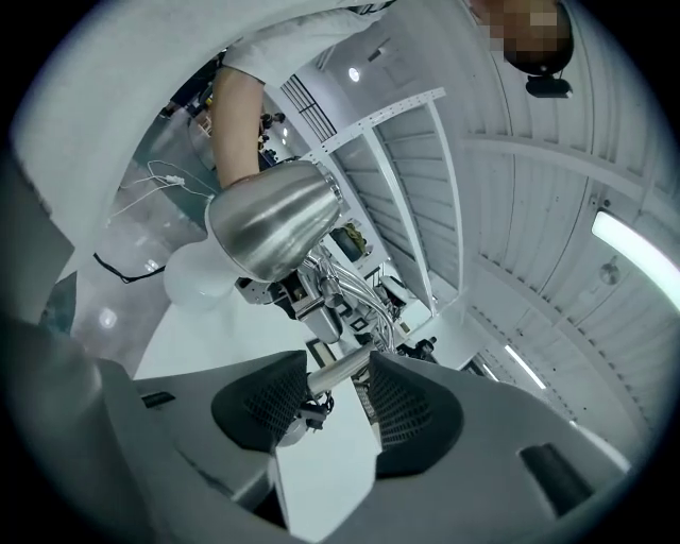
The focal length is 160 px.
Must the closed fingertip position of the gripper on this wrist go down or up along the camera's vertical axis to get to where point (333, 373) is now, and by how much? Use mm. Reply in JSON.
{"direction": "down", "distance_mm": 81}

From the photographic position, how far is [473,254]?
239.0 centimetres

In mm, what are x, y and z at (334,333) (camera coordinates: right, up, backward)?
(-8, -81, -203)

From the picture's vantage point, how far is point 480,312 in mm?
3232

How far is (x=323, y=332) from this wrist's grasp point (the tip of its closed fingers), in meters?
0.10

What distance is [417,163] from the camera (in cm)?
95.5

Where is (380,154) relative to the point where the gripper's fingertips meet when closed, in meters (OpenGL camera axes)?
(0.190, 0.578, -0.505)

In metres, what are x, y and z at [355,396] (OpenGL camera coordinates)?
(0.055, -0.450, -0.489)

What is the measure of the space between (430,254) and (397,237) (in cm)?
85.8

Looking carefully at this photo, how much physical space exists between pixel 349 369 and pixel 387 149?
1504 mm

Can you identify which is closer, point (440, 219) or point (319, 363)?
point (319, 363)

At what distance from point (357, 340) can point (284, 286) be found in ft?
4.74

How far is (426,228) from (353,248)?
846mm

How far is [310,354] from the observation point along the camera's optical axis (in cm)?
45.7

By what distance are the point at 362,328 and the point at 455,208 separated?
52.80 inches

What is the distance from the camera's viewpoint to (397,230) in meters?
1.09

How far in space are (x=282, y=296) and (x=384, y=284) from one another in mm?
1181

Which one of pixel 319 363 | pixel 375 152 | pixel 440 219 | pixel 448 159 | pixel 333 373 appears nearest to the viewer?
pixel 333 373

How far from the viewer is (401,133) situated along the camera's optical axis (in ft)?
2.80

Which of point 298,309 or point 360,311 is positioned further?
point 360,311

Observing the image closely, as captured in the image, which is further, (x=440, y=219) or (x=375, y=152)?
(x=440, y=219)

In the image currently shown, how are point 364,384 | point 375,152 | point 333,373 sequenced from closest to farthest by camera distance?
point 333,373 < point 375,152 < point 364,384

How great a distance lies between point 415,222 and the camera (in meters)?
1.58

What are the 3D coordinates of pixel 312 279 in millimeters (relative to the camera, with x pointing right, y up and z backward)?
(-37, -11, -218)

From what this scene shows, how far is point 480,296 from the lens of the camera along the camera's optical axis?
9.486 feet

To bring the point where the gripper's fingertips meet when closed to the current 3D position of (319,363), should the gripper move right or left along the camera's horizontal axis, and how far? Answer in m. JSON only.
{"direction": "left", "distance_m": 0.058}

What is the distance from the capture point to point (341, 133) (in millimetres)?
515
